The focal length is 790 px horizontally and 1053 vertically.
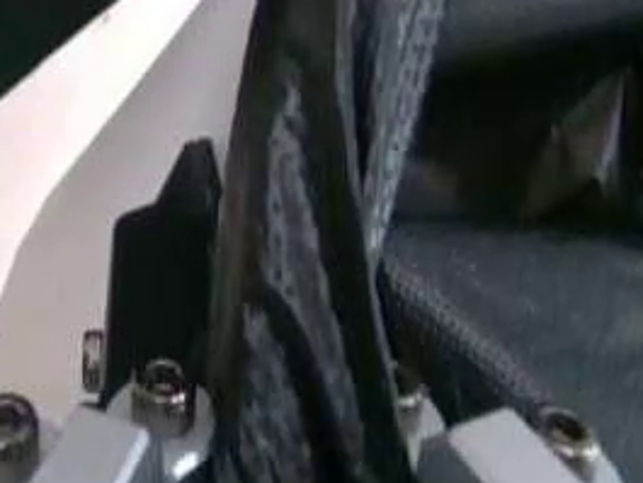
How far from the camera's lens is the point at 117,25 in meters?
0.430

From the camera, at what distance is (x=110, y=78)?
18.02 inches

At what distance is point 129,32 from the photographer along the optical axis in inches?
17.20

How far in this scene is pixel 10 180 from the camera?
1.559 ft

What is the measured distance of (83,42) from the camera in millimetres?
429

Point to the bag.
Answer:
[600, 93]
